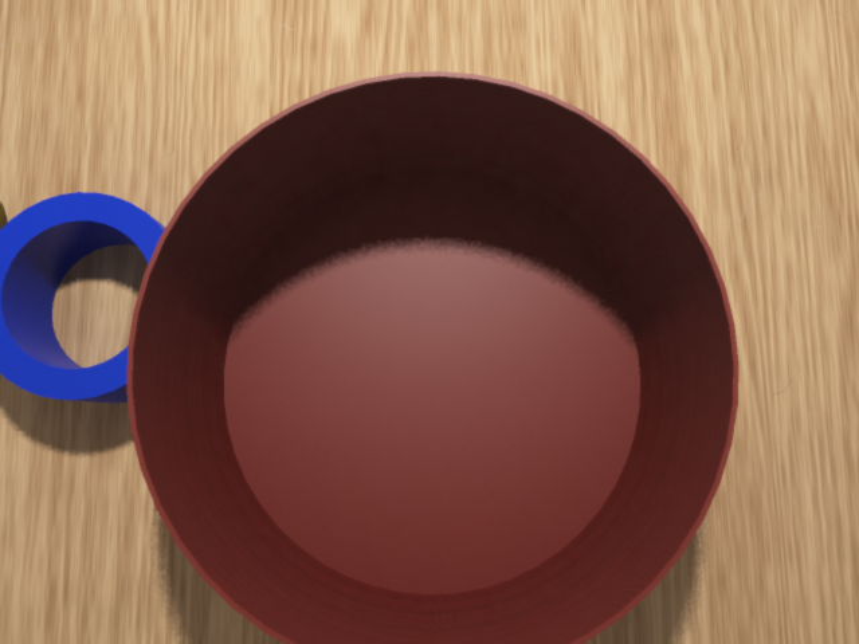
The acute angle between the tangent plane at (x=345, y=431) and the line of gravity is 90°.
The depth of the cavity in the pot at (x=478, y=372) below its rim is 11 cm.
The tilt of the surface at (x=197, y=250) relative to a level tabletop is 89°.
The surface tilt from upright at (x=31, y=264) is 0°.
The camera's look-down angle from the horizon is 81°.
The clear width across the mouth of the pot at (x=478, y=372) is 24 cm.
